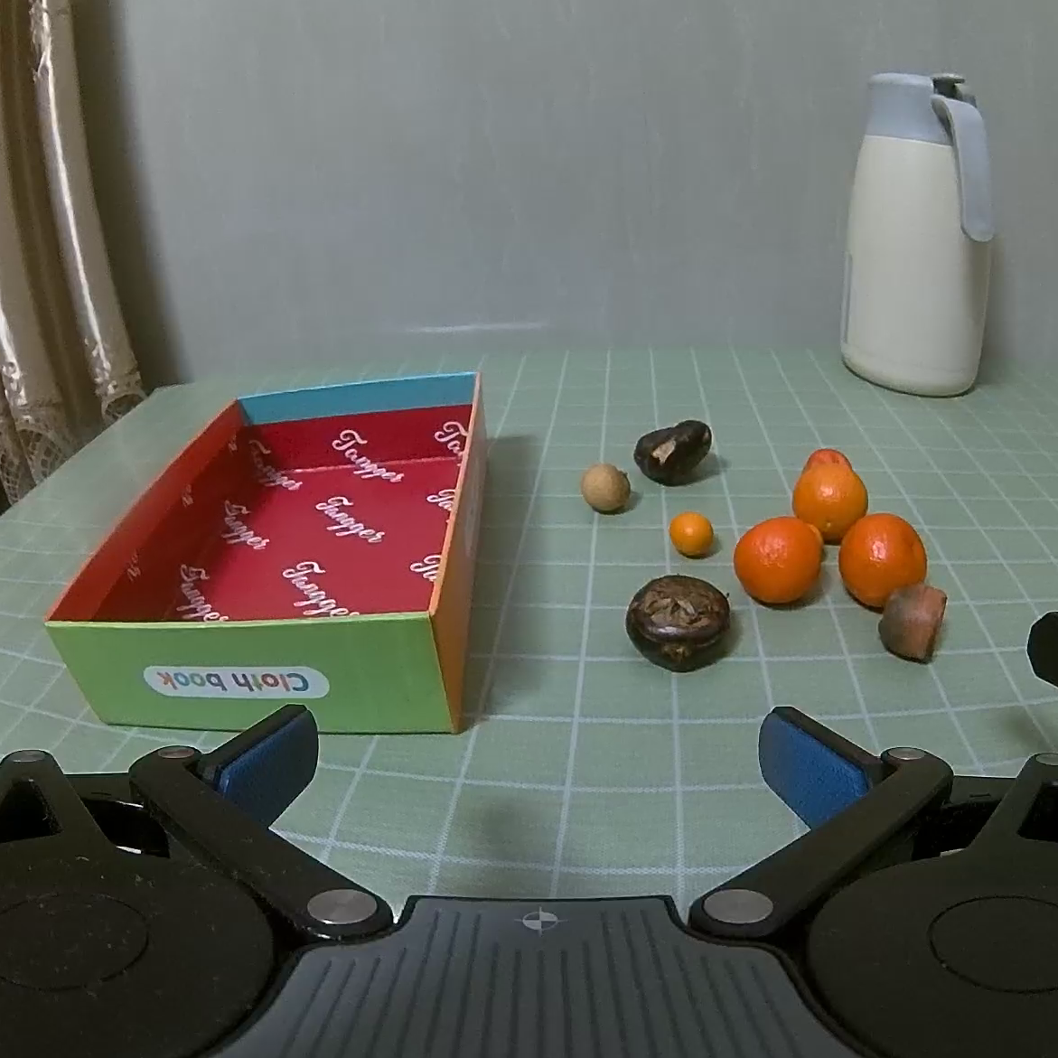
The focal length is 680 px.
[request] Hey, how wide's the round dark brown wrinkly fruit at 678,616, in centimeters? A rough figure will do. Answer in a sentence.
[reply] The width across the round dark brown wrinkly fruit at 678,616 works out to 4 centimeters.
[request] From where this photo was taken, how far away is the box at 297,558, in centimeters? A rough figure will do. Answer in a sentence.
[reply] The depth of the box at 297,558 is 35 centimeters.
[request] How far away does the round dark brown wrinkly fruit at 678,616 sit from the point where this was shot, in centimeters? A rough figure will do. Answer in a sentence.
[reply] The distance between the lens and the round dark brown wrinkly fruit at 678,616 is 26 centimeters.
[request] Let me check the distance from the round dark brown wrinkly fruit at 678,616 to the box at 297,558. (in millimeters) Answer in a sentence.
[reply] The straight-line distance between the round dark brown wrinkly fruit at 678,616 and the box at 297,558 is 206 millimeters.
